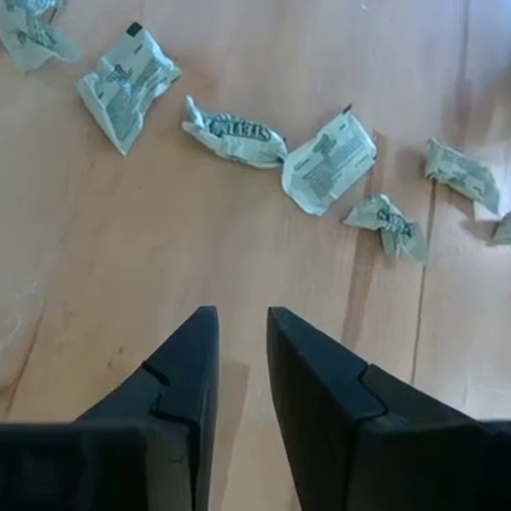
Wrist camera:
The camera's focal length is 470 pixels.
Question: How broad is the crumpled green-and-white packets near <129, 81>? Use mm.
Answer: 29 mm

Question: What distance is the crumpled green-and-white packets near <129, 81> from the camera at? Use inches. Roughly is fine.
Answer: 8 in

